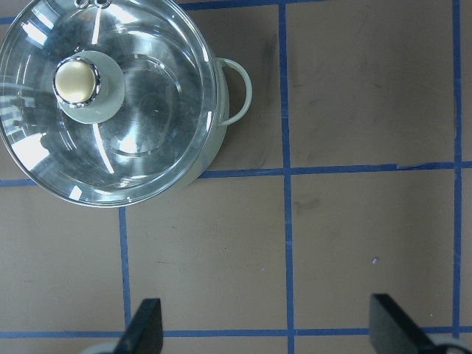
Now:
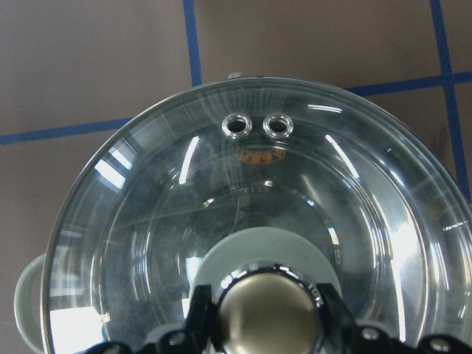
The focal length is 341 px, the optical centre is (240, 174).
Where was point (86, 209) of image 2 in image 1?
[10, 43]
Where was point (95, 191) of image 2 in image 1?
[15, 34]
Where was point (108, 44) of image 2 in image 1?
out of view
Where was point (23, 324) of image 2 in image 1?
out of view
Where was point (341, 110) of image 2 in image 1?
out of view
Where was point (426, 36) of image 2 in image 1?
out of view
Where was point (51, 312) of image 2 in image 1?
out of view
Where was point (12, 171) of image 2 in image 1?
out of view
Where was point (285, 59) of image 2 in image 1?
out of view
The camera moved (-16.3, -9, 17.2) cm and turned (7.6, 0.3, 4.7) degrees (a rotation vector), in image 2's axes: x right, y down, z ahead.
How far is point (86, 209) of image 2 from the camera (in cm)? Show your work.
Same point in image 1: (10, 43)
Lens distortion: small
With the camera's turn undone = (10, 43) rotated by (-7.6, -0.3, -4.7) degrees = (8, 111)
Shift in y = 111 - 209 = -98 px
Pixels from centre = 111 - 174 = -63 px
Depth = (focal length * move down - pixels from centre * move ahead) / shift = (341 * (-9) - (-63) * 17.2) / (-98) = (-3069 - (-1083.6)) / (-98) = -1985.4 / (-98) = 20.3 cm
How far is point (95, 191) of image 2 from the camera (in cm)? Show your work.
Same point in image 1: (15, 34)
Lens distortion: small
With the camera's turn undone = (15, 34) rotated by (-7.6, -0.3, -4.7) degrees = (13, 102)
Shift in y = 102 - 191 = -89 px
Pixels from centre = 102 - 174 = -72 px
Depth = (focal length * move down - pixels from centre * move ahead) / shift = (341 * (-9) - (-72) * 17.2) / (-89) = (-3069 - (-1238.4)) / (-89) = -1830.6 / (-89) = 20.6 cm
